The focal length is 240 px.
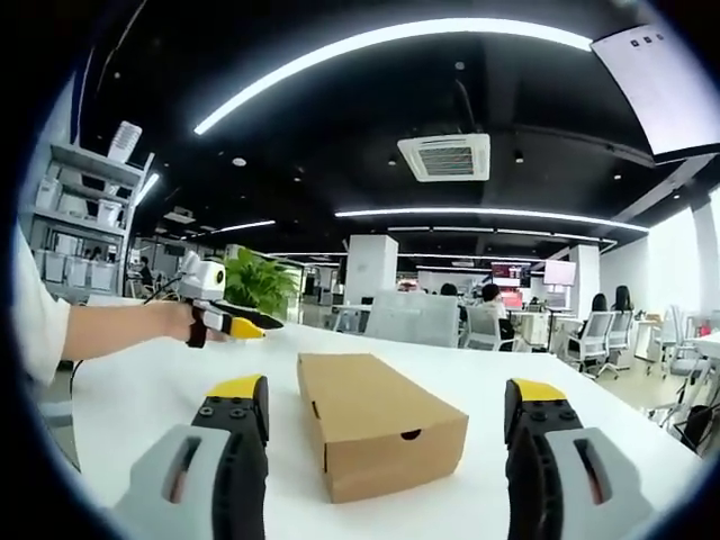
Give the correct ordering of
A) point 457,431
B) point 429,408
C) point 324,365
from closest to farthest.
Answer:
1. point 457,431
2. point 429,408
3. point 324,365

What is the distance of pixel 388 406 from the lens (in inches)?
9.45

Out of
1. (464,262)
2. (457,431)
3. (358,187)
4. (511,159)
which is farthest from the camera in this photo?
(464,262)

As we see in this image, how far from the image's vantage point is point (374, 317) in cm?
122.7

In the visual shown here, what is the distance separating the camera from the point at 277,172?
10.215ft

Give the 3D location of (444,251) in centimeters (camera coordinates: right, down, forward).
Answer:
(156.1, -53.9, 546.9)

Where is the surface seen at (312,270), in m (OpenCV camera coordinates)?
(-1.550, -0.083, 5.343)

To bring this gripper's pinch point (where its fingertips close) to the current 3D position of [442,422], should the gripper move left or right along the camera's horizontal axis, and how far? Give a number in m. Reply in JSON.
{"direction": "right", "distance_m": 0.053}

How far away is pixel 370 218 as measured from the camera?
15.772 feet

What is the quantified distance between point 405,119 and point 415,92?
39.8cm

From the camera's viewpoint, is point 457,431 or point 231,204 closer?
point 457,431

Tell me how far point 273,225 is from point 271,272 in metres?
4.798

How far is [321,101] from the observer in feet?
6.054

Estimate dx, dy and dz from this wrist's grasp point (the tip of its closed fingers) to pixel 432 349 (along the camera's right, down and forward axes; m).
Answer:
(0.218, 0.267, 0.837)

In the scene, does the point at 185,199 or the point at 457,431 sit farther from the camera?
the point at 185,199

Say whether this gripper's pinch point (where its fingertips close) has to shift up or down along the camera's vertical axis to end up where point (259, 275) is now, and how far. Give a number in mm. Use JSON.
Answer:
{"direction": "up", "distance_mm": 52}

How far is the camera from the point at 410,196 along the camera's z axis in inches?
146.37

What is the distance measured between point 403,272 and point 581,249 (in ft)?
15.046

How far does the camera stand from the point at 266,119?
2.009 meters

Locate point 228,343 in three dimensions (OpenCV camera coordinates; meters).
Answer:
(-0.504, 0.234, 0.654)

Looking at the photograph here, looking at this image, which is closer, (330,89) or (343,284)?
(330,89)

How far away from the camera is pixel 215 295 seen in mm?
319

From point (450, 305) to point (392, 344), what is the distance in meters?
0.358

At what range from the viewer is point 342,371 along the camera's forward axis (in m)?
0.353

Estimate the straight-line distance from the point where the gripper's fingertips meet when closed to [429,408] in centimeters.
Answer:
15.4

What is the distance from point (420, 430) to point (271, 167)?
3633 millimetres

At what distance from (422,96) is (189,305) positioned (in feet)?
7.706
